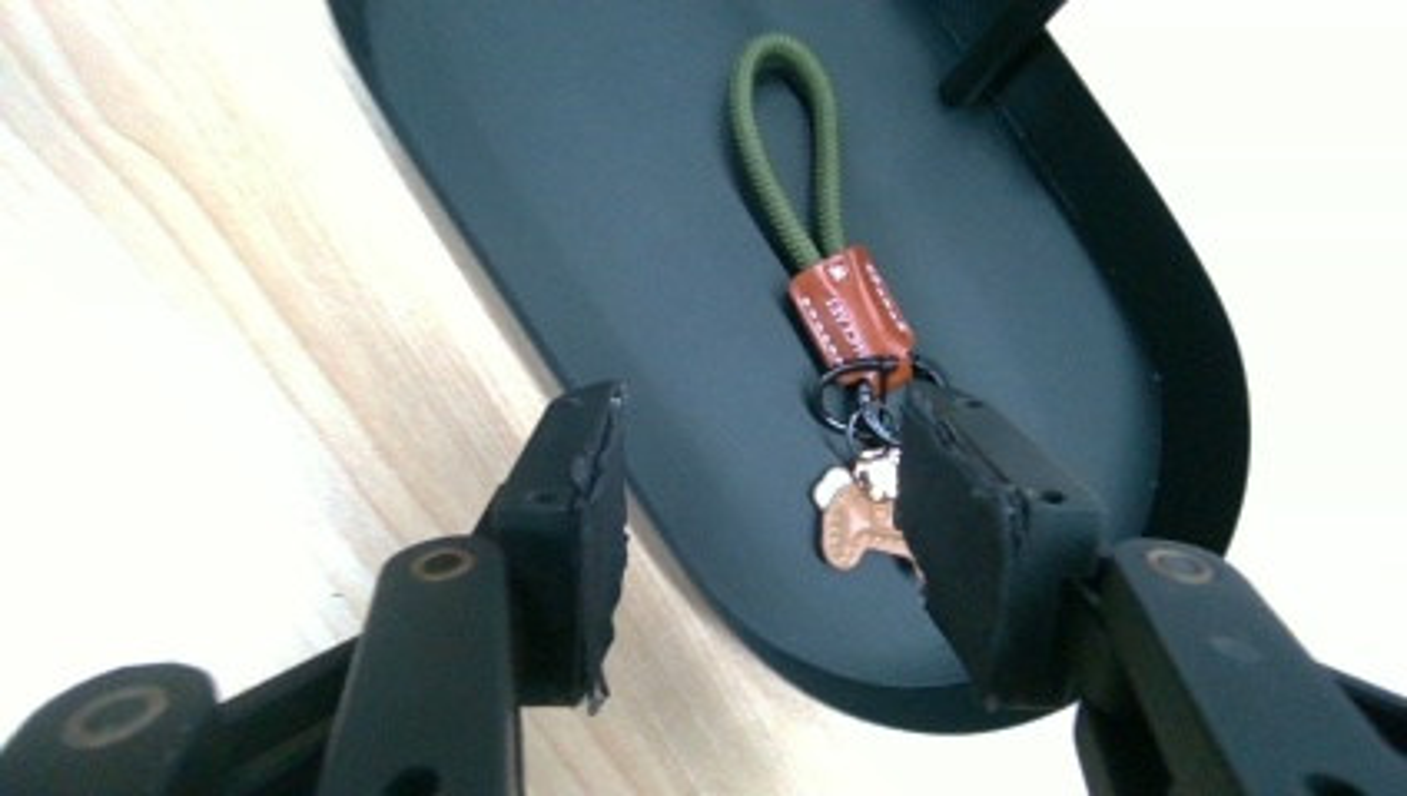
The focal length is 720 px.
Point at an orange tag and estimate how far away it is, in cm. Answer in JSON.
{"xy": [841, 300], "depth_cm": 19.6}
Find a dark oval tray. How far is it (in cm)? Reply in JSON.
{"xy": [549, 101], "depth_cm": 20.3}
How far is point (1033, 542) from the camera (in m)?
0.071
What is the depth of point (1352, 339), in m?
0.218
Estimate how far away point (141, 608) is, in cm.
18.5
